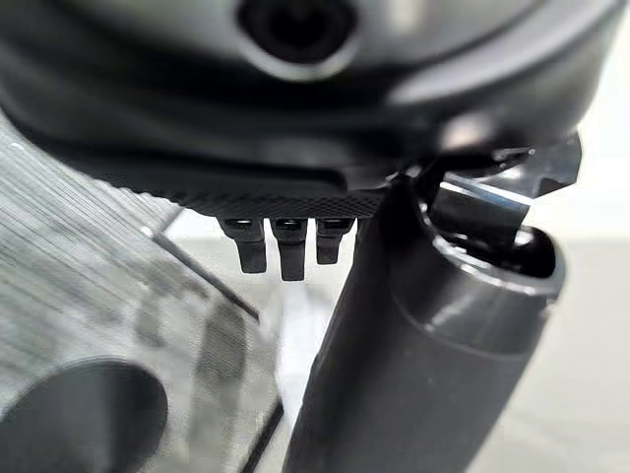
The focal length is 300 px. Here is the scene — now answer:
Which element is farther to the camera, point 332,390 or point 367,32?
point 332,390

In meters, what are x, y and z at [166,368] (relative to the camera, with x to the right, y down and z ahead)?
(-0.403, 0.298, 0.742)

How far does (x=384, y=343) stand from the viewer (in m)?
0.070

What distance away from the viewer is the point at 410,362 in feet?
0.221

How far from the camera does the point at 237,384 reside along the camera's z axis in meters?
0.877

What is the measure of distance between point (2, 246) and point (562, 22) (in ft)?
2.615

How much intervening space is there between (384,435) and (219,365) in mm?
858

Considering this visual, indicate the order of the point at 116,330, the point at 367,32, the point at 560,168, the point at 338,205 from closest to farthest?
the point at 367,32
the point at 560,168
the point at 338,205
the point at 116,330

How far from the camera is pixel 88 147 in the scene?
2.20 inches

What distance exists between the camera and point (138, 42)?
0.042 metres

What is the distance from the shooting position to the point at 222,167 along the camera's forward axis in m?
0.061

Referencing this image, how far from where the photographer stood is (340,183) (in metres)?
0.068

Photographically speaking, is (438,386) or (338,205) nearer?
(438,386)

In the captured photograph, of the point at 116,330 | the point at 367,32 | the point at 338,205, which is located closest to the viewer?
the point at 367,32

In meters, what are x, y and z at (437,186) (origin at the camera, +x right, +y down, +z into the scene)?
(0.023, -0.013, 0.062)

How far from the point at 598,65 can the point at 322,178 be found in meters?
0.053

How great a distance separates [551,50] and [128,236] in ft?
2.572

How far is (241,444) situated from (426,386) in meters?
1.049

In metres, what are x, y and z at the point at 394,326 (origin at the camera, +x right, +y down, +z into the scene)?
(0.015, 0.018, 0.067)

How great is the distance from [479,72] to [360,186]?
0.034 metres

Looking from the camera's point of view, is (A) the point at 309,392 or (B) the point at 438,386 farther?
(A) the point at 309,392

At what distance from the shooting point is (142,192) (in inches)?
2.75

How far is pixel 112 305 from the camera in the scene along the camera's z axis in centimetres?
66.1
